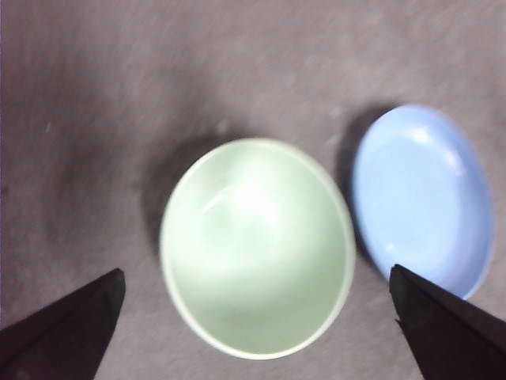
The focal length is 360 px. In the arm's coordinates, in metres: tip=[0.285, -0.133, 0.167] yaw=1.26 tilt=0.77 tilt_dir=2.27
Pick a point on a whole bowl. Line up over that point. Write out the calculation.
Whole bowl: pixel (257, 248)
Spot straight below the gripper: (164, 286)
Error right in the image ≈ 0.069 m
Error up in the image ≈ 0.028 m
Image right, in the arm's axes = (cos(yaw), sin(yaw)) = (cos(1.26), sin(1.26)) = (0.306, 0.952)
Image up, in the arm's axes = (-sin(yaw), cos(yaw)) = (-0.952, 0.306)
Move = error right * image right + error up * image up = 0.069 * (0.306, 0.952) + 0.028 * (-0.952, 0.306) = (-0.006, 0.074) m
Goal = tip + move = (0.285, -0.133) + (-0.006, 0.074) = (0.279, -0.059) m
Length of the move = sqrt((-0.006)^2 + 0.074^2) = 0.074 m
Already lined up (within 0.02 m)? 0.074 >= 0.02, so no
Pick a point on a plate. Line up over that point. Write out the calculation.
Plate: pixel (424, 200)
Spot straight below the gripper: (164, 286)
Error right in the image ≈ 0.269 m
Error up in the image ≈ 0.088 m
Image right, in the arm's axes = (cos(yaw), sin(yaw)) = (cos(1.26), sin(1.26)) = (0.306, 0.952)
Image up, in the arm's axes = (-sin(yaw), cos(yaw)) = (-0.952, 0.306)
Move = error right * image right + error up * image up = 0.269 * (0.306, 0.952) + 0.088 * (-0.952, 0.306) = (-0.001, 0.283) m
Goal = tip + move = (0.285, -0.133) + (-0.001, 0.283) = (0.284, 0.150) m
Length of the move = sqrt((-0.001)^2 + 0.283^2) = 0.283 m
Already lined up (within 0.02 m)? 0.283 >= 0.02, so no
